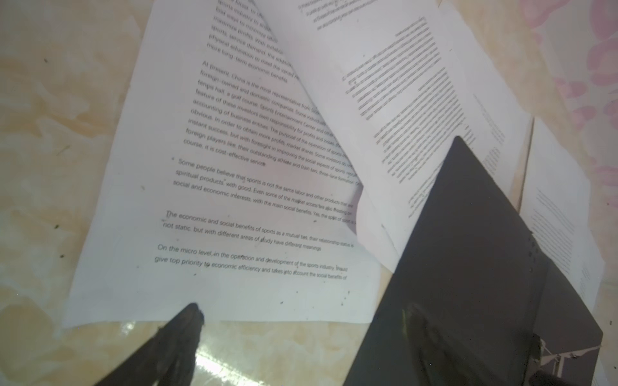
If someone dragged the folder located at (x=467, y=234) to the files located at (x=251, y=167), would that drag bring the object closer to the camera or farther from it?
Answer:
closer
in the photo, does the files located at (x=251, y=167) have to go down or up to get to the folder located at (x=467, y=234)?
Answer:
down
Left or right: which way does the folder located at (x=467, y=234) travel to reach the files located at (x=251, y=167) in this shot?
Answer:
left
